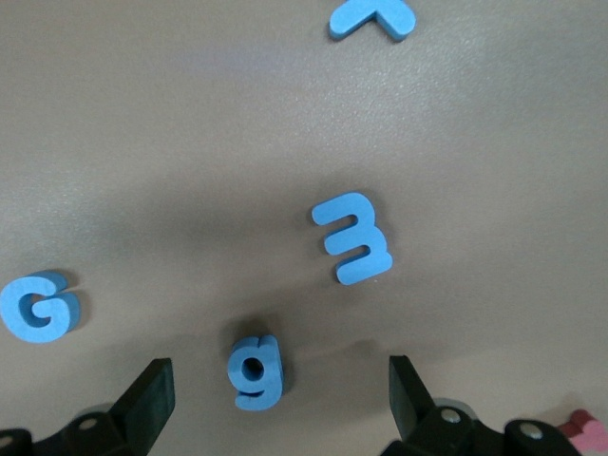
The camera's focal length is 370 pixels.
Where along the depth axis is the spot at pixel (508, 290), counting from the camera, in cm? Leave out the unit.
15.9
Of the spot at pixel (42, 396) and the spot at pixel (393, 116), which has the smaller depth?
spot at pixel (393, 116)
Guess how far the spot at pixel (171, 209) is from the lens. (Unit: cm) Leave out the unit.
15.6
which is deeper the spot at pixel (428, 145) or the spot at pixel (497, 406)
spot at pixel (497, 406)
